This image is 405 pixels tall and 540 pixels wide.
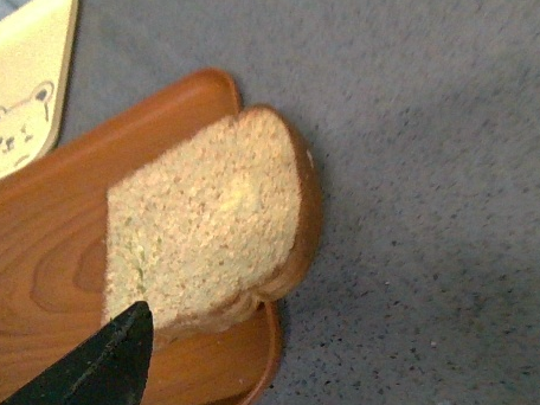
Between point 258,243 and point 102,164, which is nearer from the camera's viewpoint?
point 258,243

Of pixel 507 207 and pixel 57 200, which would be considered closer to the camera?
pixel 507 207

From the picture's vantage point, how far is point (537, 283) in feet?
0.60

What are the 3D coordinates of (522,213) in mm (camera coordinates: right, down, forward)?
(111, 5, 198)

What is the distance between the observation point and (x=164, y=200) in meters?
0.27

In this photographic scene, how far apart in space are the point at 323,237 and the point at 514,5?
16.1cm

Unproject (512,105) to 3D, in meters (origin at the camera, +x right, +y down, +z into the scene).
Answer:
(0.118, -0.047, 0.221)

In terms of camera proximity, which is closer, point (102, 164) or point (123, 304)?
point (123, 304)

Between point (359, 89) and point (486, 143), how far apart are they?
3.26 inches

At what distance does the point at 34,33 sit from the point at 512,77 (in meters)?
0.48

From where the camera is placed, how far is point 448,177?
0.22 m

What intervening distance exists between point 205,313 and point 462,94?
0.17m

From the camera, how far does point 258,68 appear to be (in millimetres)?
323

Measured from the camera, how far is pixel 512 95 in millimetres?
223

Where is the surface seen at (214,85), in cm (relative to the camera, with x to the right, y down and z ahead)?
(-3.7, -8.0, 32.9)

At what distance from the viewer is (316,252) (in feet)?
0.79

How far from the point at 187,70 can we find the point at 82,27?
17.8 centimetres

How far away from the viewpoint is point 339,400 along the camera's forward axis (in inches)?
8.09

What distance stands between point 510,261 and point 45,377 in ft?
0.59

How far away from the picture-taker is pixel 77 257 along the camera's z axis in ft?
1.09

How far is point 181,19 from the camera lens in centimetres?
39.3

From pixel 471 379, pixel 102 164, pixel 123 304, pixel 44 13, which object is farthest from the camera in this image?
pixel 44 13

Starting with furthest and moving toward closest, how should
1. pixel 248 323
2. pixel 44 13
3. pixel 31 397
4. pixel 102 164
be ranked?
pixel 44 13
pixel 102 164
pixel 248 323
pixel 31 397
